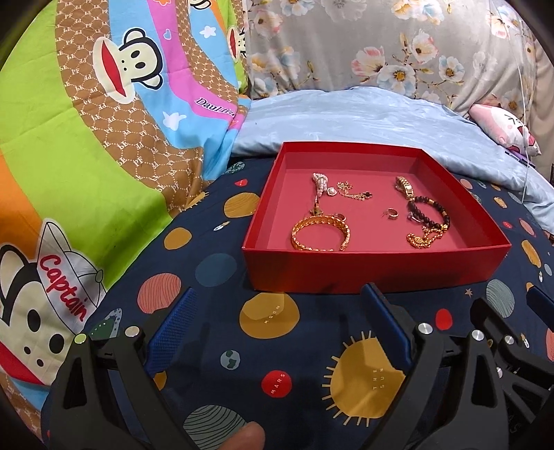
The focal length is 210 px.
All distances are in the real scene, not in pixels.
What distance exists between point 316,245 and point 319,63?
1.074m

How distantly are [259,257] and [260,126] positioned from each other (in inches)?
15.76

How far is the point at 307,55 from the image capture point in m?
0.822

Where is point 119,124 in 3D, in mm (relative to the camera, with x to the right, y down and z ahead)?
(-254, -162, 246)

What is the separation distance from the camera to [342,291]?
0.156 metres

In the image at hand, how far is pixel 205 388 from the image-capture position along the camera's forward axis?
4.19 inches

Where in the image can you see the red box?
(374, 273)

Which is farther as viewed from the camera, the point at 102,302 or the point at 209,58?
the point at 209,58

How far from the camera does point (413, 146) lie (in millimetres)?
336

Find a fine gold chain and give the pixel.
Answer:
[344,191]

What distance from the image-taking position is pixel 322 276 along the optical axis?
14.6 cm

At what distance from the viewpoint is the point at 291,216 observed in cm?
24.6

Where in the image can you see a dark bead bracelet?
[429, 213]

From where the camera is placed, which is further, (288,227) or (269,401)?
(288,227)

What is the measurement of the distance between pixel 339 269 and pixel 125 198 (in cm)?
24.5

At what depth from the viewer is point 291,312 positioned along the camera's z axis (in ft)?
0.501

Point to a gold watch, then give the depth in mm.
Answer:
[404,185], 260 mm

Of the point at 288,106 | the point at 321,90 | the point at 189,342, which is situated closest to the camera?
the point at 189,342

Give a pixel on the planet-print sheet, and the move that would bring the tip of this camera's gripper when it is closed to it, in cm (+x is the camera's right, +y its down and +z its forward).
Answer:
[262, 350], offset (-1.0, 5.2, -0.1)

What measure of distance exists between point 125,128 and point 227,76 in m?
0.473

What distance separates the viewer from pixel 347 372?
0.110 m

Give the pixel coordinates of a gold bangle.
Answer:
(320,235)

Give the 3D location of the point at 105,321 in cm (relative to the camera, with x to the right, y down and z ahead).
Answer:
(-16.8, 9.5, 14.1)
